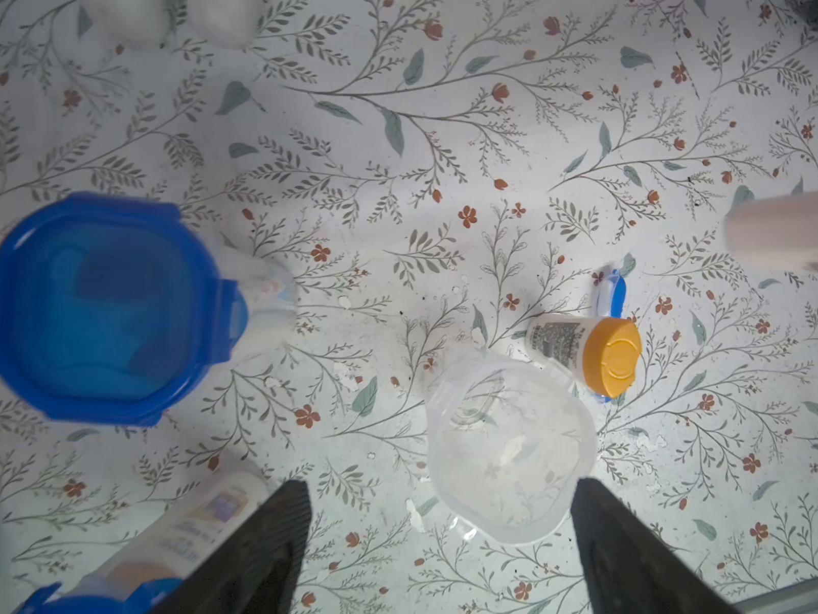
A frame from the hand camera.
Is the blue lid at (114, 314) on the left or right of the gripper as seen in the photo?
a. left
b. right
Answer: a. left
Side of the orange cap at (612, 352) with respect to the end effector: left or right?
a. right
b. left
Answer: a. right
Tell me how much farther the gripper must advance to line up with the orange cap at (612, 352).
a. 3.8 inches
b. 2.0 inches
Answer: a. 3.8 inches
The blue lid at (114, 314): how far in front of the fingers, along the direction the hand points?
a. 2.4 inches
b. 3.8 inches
Answer: a. 2.4 inches
How far do you have to raise or lower the gripper, in its own frame, to point straight at the blue lid at (114, 314)?
a. 0.9 inches up
b. 0.9 inches down
Answer: a. 0.9 inches up
